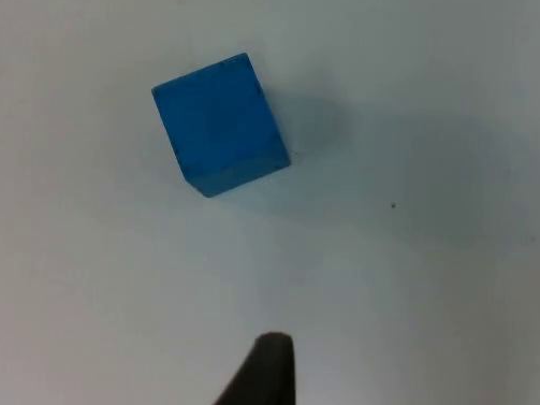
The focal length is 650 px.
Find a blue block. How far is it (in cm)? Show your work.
Location: (217, 118)
Endpoints: (198, 71), (242, 182)
Apparent span = sqrt((242 - 198)^2 + (182 - 71)^2) = 119 px
True span: about 6.2 cm
Distance = focal length * true span / apparent span = 650 * 6.2 / 119 = 33.9 cm
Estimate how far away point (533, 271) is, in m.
0.339
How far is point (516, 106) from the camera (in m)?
0.357
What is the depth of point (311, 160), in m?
0.356
